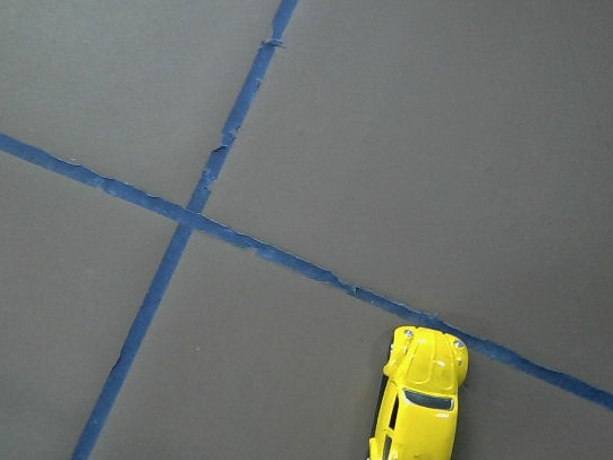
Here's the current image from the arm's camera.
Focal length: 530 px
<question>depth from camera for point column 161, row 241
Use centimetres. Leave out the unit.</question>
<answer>33.3</answer>
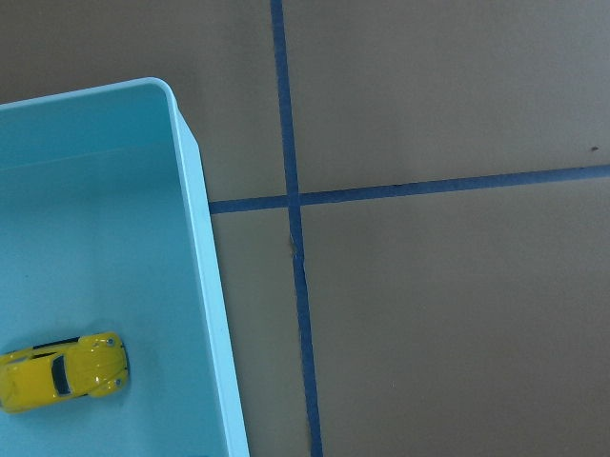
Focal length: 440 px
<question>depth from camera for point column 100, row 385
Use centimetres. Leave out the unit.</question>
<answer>33.9</answer>
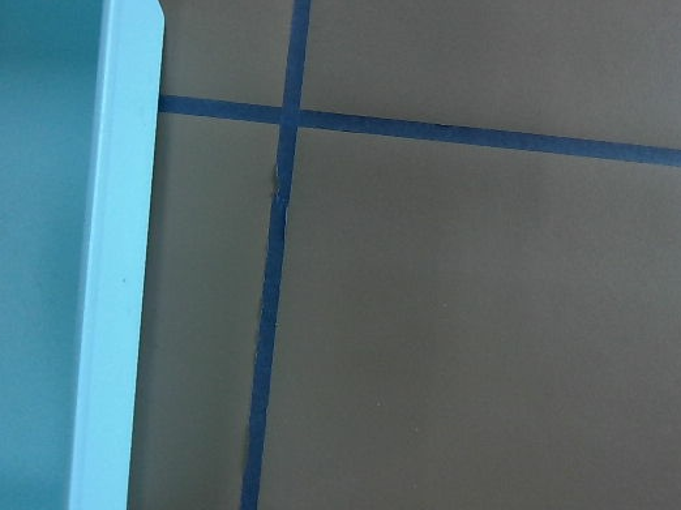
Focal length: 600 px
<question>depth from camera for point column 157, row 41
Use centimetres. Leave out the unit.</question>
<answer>32.1</answer>
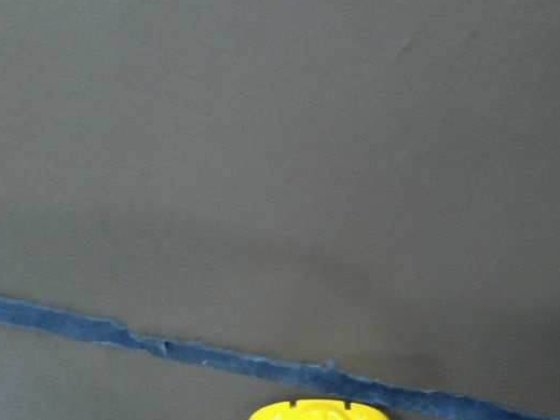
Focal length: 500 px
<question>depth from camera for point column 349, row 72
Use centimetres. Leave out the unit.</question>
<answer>14.9</answer>
